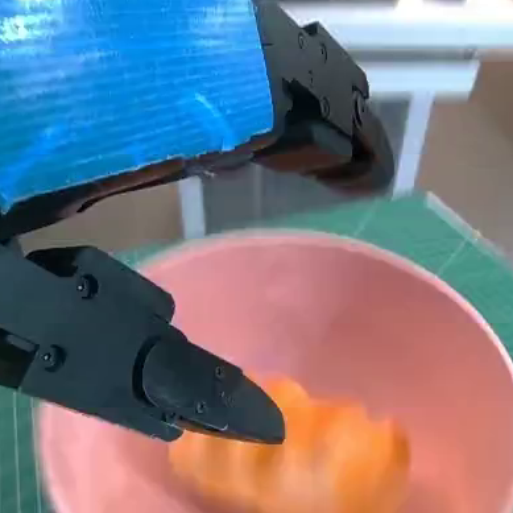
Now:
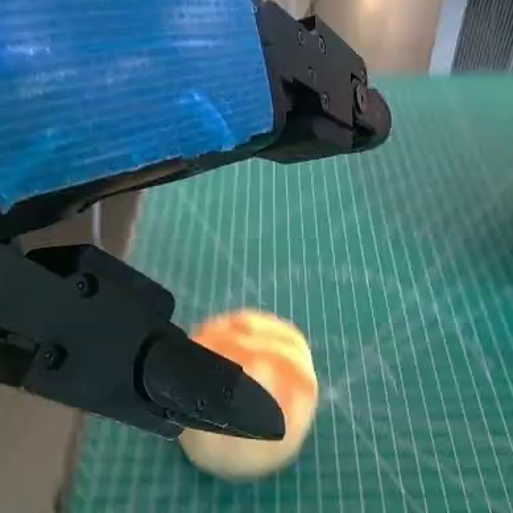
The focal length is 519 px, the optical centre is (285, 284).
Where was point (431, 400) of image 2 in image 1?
out of view
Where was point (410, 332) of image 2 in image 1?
out of view
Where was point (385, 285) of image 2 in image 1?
out of view
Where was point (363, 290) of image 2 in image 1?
out of view
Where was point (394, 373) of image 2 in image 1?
out of view
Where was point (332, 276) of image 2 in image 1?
out of view
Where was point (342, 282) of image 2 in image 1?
out of view
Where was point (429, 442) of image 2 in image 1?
out of view
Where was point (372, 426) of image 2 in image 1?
out of view
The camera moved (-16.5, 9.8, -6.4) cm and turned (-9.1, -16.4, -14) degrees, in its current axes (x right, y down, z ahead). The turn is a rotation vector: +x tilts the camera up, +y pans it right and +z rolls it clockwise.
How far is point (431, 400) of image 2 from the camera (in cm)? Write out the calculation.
In image 1: out of view, so can't triangulate
Estimated depth ~ 26.8 cm
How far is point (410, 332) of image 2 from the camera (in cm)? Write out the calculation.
In image 1: out of view, so can't triangulate
Estimated depth ~ 29.7 cm
